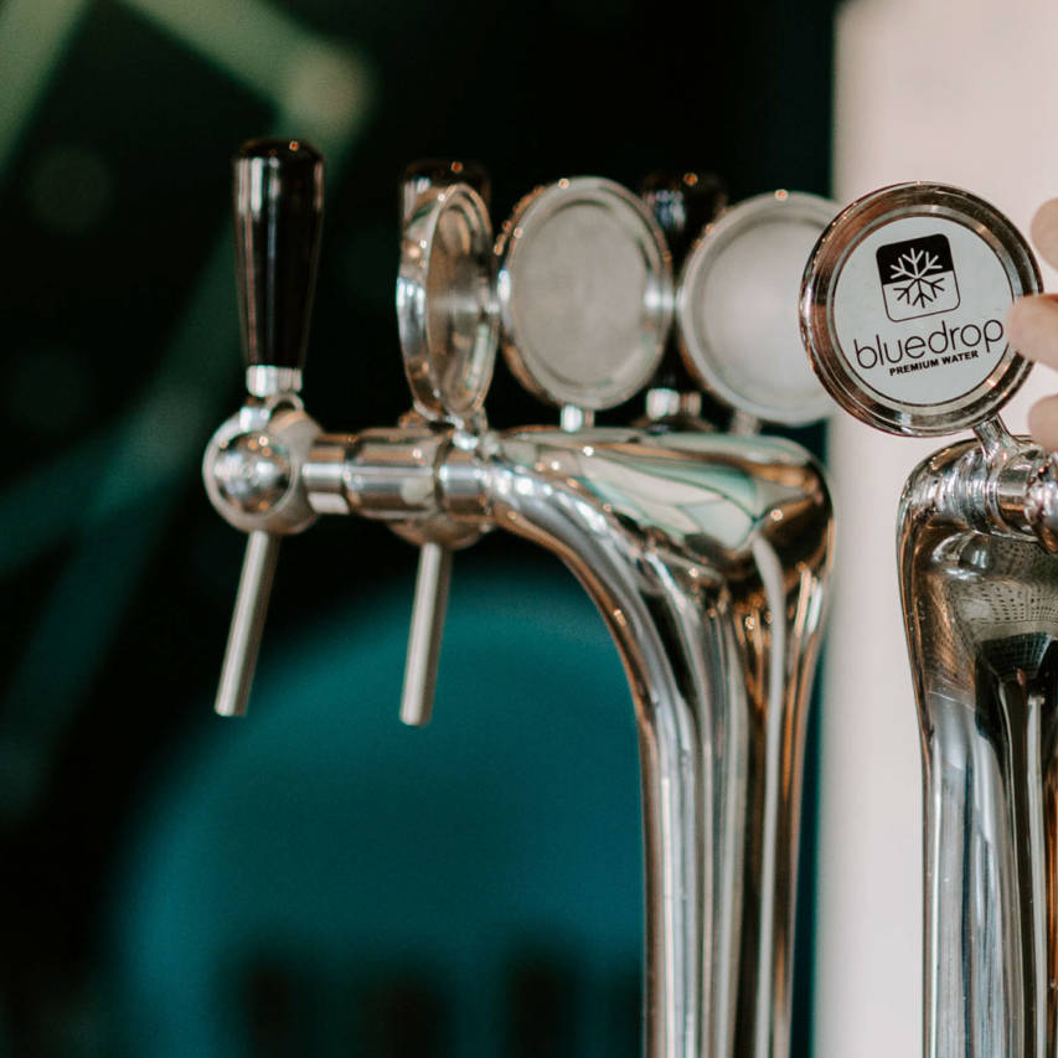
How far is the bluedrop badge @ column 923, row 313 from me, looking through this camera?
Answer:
38.0 inches
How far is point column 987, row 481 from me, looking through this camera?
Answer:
39.0 inches
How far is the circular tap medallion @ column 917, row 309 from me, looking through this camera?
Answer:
38.0 inches
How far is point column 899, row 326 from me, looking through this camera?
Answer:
38.0 inches
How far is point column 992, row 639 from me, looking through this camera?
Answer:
40.7 inches
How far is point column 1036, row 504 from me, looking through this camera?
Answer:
38.4 inches
